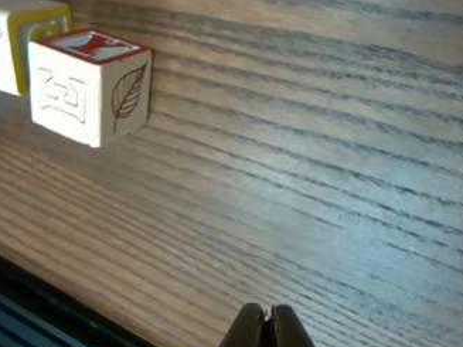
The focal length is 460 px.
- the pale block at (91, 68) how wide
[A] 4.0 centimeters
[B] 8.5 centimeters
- A
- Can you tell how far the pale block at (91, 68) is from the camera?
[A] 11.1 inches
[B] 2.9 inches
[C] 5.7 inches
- C
